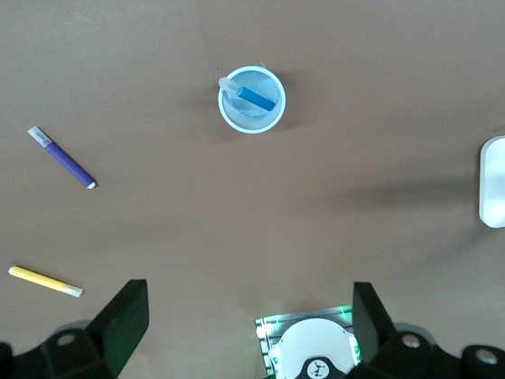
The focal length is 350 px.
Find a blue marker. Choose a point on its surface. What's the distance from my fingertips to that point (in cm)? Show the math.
Where the fingertips would meet: pixel (253, 290), depth ≈ 16.4 cm
Blue marker: pixel (36, 134), depth ≈ 56.6 cm
Ahead = object depth - fingertip depth = 56.6 - 16.4 = 40.2 cm
Right of the fingertips ≈ -38.2 cm
Down from the fingertips ≈ -10.7 cm
Total distance = √(ahead² + right² + down²) = √(40.2² + (-38.2)² + (-10.7)²) = 56.5 cm
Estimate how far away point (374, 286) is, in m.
0.680
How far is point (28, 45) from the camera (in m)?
0.531
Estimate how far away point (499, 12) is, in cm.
52.8
